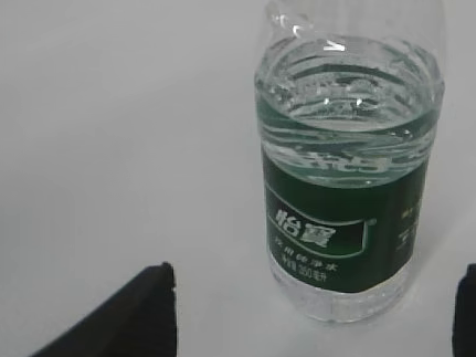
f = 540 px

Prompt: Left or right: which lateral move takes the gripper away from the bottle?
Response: left

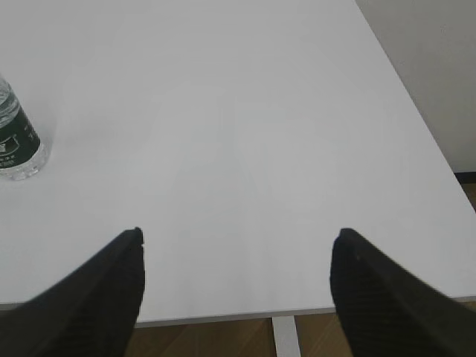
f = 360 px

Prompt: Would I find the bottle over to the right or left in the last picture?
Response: left

